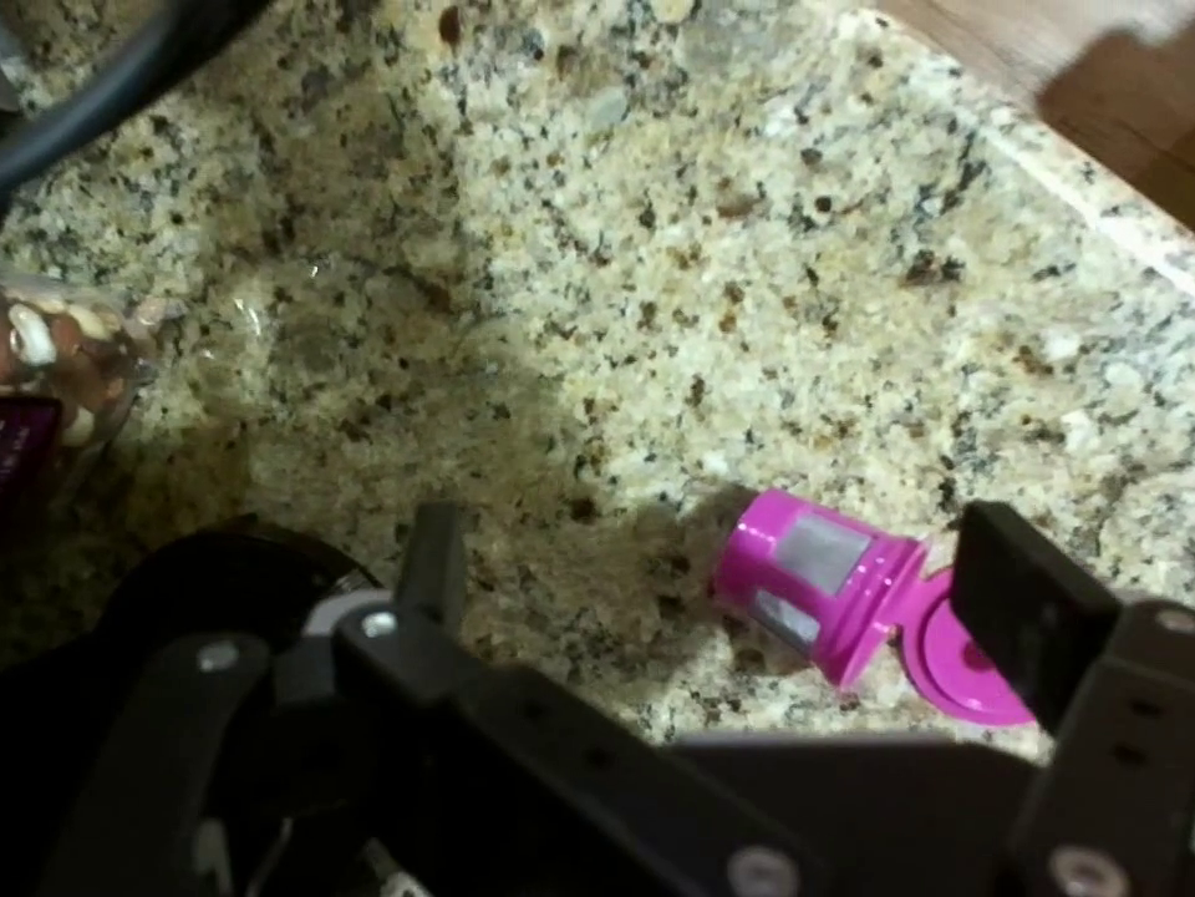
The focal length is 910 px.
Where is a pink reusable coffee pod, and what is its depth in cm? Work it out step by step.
Position in the image: (817, 574)
Edges: (866, 664), (910, 539)
Apparent size = √((910 - 866)² + (664 - 539)²) = 133 px
Physical size ≈ 3.5 cm
Distance = focal length × physical size / apparent size = 910 × 3.5 / 133 = 23.9 cm
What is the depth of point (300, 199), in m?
0.306
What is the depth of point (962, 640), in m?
0.268
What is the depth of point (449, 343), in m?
0.300
